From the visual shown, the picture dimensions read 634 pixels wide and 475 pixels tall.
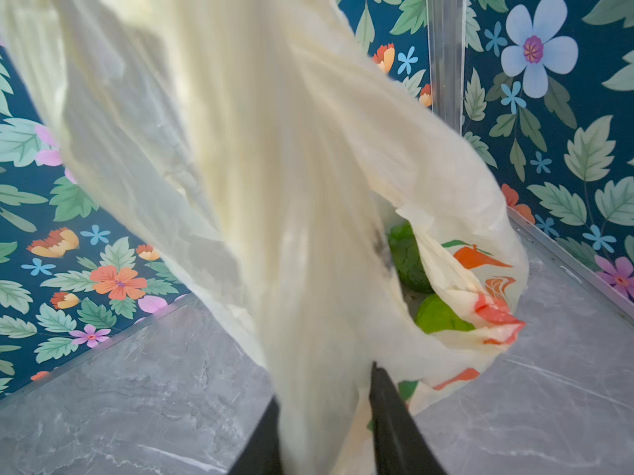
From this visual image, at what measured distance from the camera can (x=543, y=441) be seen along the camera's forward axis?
220 millimetres

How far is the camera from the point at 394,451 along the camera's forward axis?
62 mm

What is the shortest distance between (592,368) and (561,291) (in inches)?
2.82

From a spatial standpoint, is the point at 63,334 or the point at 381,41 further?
the point at 63,334

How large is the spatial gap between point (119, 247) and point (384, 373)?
459 mm

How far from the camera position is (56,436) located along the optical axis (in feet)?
1.393

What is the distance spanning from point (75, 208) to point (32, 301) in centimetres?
18.9

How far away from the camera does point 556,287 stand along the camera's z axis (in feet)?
0.905

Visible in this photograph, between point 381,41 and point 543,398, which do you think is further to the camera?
point 381,41

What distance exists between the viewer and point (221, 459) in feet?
1.032

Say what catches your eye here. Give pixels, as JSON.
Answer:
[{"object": "bag", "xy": [264, 164]}]

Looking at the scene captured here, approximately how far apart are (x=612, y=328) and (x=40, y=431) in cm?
75.3

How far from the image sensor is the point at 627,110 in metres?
0.208

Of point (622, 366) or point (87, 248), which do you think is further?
point (87, 248)

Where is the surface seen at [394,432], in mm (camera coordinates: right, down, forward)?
(19, 44, 64)

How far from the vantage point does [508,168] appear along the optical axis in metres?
0.364

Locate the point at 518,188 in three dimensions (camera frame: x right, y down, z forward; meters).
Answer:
(0.287, -0.065, 0.362)

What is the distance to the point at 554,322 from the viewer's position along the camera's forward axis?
0.261 metres
